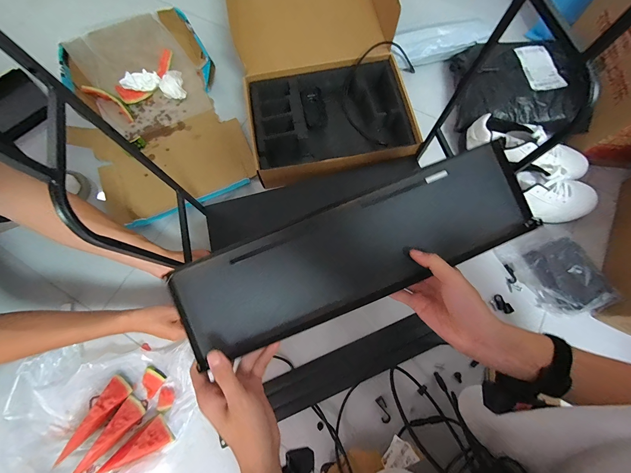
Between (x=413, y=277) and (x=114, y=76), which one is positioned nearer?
(x=413, y=277)

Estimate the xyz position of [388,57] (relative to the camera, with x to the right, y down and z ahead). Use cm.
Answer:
(17.6, -42.9, 64.9)

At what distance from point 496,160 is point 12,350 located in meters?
0.757

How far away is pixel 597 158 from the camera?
64.1cm

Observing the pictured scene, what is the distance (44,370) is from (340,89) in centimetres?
86.6

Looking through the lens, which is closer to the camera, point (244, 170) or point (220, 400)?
point (220, 400)

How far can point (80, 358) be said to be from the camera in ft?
1.752

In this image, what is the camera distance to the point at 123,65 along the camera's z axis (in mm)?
732

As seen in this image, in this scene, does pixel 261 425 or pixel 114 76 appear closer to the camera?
pixel 261 425

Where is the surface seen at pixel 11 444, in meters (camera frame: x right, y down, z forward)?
(-0.550, 0.377, 0.492)

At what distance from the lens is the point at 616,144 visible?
0.581m

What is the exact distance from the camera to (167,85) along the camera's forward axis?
0.707m

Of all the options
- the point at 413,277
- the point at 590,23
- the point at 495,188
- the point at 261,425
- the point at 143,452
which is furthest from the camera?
the point at 590,23

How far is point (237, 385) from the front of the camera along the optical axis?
0.305 meters

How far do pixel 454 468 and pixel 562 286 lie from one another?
379 millimetres

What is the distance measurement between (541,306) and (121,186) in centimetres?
96.6

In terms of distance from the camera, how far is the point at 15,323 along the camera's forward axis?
0.423m

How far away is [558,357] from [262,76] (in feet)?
2.413

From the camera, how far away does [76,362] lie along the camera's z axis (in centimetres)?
53.7

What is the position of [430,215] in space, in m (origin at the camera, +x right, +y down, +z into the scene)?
(0.159, -0.029, 0.374)

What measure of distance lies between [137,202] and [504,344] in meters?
0.747

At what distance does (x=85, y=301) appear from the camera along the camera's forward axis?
0.582 m

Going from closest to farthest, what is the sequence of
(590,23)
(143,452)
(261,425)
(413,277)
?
(261,425) < (413,277) < (143,452) < (590,23)
